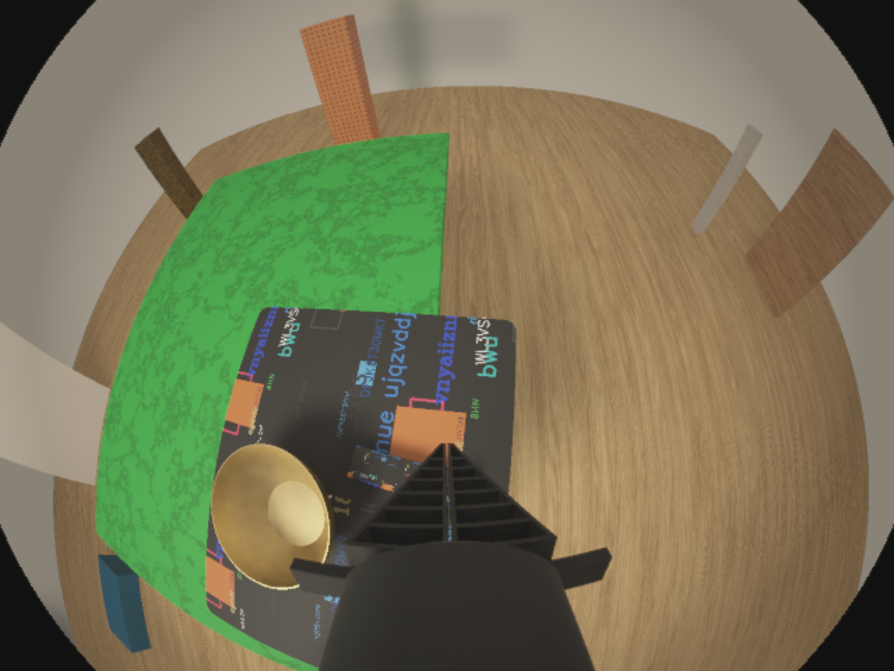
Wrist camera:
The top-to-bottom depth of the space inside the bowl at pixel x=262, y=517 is 0.07 m.
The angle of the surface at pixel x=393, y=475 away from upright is 90°.
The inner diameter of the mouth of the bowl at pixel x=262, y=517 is 0.17 m.
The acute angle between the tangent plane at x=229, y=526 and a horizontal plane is 70°.
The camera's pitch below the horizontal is 63°.
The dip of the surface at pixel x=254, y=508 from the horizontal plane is 49°.
